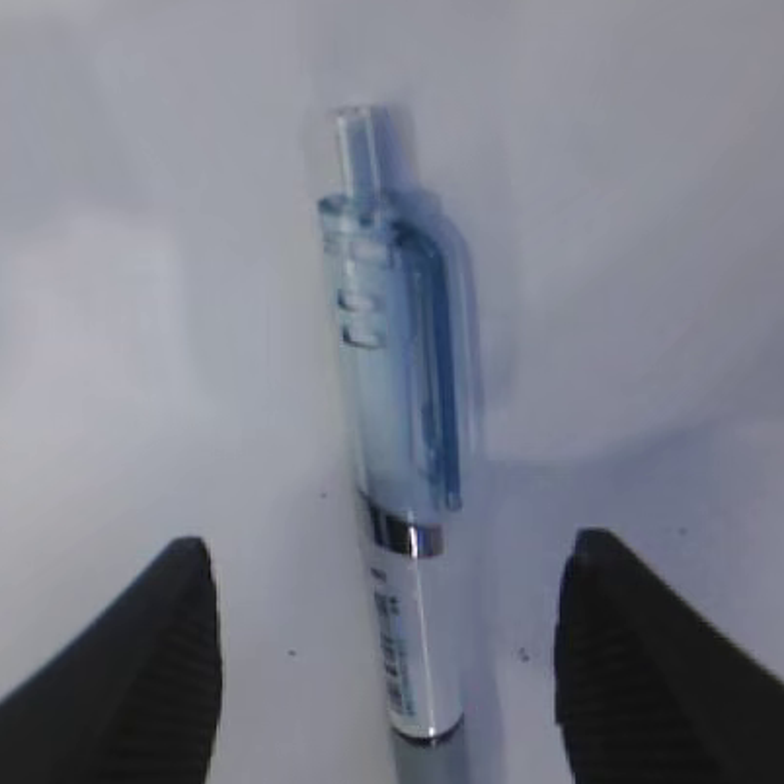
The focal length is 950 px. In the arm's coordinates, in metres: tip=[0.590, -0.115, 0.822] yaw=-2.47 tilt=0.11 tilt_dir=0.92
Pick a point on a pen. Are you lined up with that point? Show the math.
Pen: at (383, 266)
Going straight down, the gripper lands at: (390, 495)
Error right in the image ≈ -0.002 m
Error up in the image ≈ 0.032 m
Image right, in the arm's axes = (cos(yaw), sin(yaw)) = (cos(-2.47), sin(-2.47)) = (-0.783, -0.622)
Image up, in the arm's axes = (-sin(yaw), cos(yaw)) = (0.622, -0.783)
Move = error right × image right + error up × image up = -0.002 × (-0.783, -0.622) + 0.032 × (0.622, -0.783) = (0.021, -0.024) m
Target = tip + move = (0.590, -0.115) + (0.021, -0.024) = (0.611, -0.139) m
Distance to move = √(0.021² + (-0.024)²) = 0.032 m
Lined up (within 0.02 m)? 0.032 ≥ 0.02, so no
